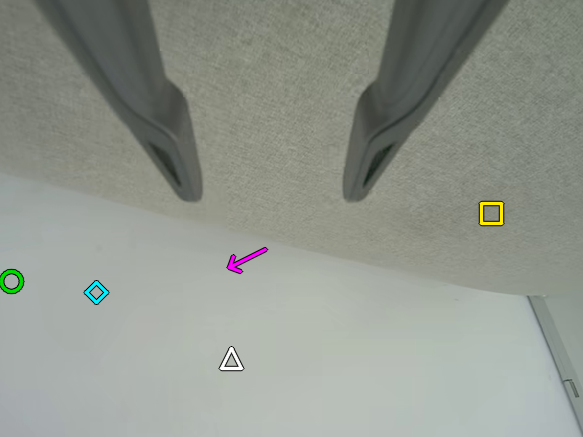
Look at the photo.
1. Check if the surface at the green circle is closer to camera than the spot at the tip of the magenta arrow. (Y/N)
Y
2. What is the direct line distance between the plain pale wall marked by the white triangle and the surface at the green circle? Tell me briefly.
That's roughly 11.0 inches.
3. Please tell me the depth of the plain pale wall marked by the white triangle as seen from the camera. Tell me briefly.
18.3 inches or so.
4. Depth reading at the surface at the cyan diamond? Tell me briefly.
Maybe 16.7 inches.
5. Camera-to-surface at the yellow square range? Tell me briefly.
About 12.8 inches from the camera.
